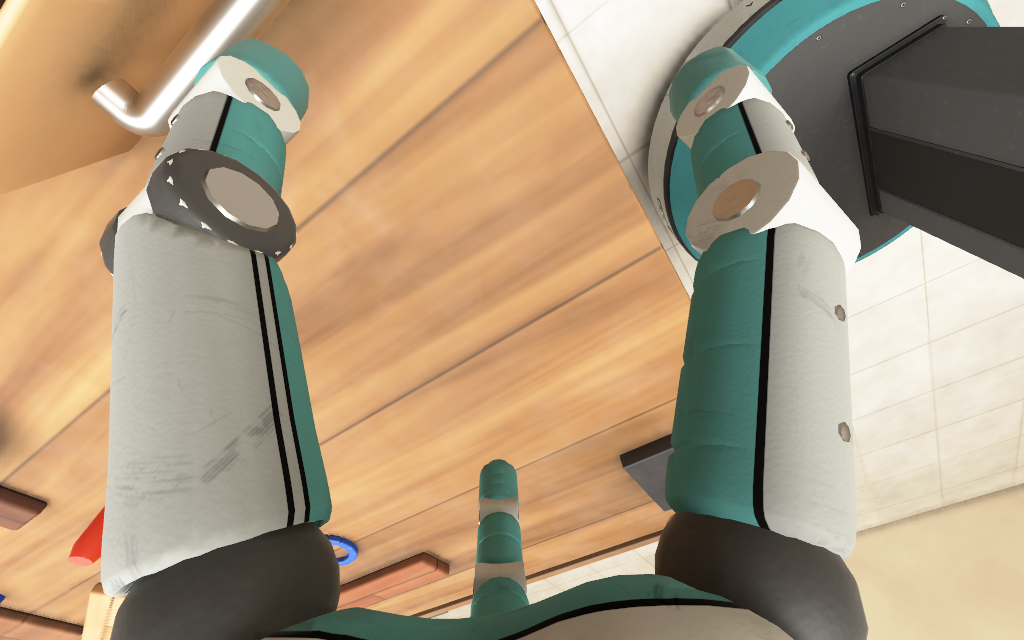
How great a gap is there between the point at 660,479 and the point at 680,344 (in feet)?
0.513

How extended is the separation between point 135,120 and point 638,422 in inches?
14.09

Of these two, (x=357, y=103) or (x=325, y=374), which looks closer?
(x=357, y=103)

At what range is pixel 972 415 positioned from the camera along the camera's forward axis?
165.8 centimetres

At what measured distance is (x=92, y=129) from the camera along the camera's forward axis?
0.150 m

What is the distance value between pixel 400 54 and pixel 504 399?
241 millimetres

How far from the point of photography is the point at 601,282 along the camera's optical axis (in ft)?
0.871

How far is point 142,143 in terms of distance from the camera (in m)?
0.205

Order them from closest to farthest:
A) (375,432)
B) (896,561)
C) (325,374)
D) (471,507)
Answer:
(325,374), (375,432), (471,507), (896,561)

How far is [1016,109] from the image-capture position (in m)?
0.474

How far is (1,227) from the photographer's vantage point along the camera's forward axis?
0.228 metres

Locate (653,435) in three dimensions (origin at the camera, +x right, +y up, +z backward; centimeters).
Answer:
(12.9, -10.5, -36.4)

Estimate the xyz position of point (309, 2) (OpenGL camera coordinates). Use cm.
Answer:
(-8.9, 13.9, -17.5)

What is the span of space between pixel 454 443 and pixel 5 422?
35.9 cm

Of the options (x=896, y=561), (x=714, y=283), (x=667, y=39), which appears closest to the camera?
(x=714, y=283)

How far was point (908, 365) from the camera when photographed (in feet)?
4.815

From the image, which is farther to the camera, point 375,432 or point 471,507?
point 471,507

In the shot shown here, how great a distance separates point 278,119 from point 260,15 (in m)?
0.065

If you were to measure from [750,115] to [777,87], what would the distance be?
2.696 feet

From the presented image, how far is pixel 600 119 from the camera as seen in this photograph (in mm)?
938

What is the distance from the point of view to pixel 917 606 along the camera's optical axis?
6.357 ft

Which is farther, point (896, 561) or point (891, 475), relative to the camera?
point (896, 561)

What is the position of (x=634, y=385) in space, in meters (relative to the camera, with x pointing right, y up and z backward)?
(0.100, -0.053, -0.325)
